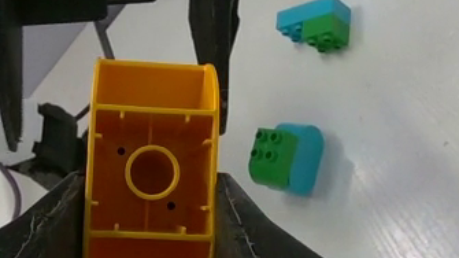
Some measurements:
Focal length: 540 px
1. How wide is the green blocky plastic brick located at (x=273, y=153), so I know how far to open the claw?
Probably around 3.6 cm.
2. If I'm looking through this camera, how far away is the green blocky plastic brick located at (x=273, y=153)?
About 45.1 cm from the camera.
